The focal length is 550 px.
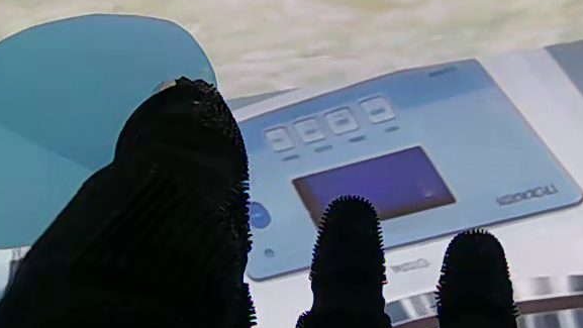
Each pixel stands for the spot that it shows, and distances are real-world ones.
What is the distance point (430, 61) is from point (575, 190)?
0.206m

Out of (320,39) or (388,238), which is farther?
(388,238)

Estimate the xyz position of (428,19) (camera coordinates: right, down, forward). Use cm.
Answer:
(8.6, -9.0, 34.3)

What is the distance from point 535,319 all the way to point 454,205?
0.126 meters

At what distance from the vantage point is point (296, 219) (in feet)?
1.792

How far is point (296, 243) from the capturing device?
0.541 metres

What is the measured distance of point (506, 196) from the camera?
51.4 centimetres

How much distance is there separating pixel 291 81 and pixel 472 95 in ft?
0.698

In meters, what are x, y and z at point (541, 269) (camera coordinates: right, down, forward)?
(0.231, 0.098, 0.494)

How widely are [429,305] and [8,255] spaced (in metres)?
0.448

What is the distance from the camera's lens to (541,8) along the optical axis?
0.347m

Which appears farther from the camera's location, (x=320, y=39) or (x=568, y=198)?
(x=568, y=198)

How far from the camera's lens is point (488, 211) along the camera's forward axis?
514 mm

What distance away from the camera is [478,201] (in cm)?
51.8

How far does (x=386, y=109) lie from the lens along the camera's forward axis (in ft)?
1.815

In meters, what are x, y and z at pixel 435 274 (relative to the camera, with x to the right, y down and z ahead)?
(0.137, 0.103, 0.509)

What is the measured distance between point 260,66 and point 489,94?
26.6 cm

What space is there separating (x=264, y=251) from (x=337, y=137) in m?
0.136

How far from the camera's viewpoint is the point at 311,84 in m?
0.439

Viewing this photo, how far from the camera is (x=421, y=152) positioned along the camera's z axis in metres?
0.538
